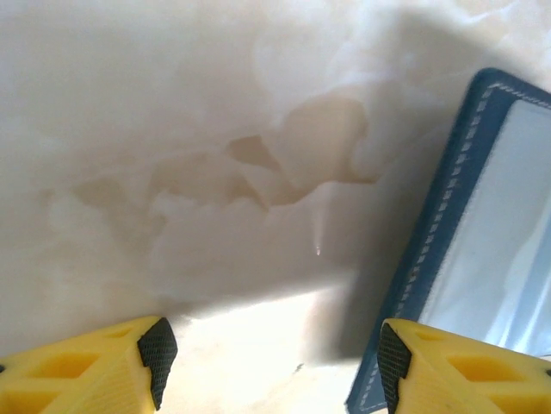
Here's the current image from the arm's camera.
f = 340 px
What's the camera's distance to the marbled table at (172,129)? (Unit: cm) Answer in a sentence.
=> Its depth is about 7.8 centimetres.
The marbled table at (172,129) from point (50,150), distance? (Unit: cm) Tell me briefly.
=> Somewhere around 2.6 centimetres.
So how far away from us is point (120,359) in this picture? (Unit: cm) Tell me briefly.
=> Maybe 6.7 centimetres.
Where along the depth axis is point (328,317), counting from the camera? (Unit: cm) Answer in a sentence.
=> It's about 11.1 centimetres away.
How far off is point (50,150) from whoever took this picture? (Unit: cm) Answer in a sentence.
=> It's about 7.1 centimetres away.
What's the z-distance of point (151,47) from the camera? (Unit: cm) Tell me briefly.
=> About 7.2 centimetres from the camera.
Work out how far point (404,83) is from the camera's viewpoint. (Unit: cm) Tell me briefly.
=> Around 9.5 centimetres.
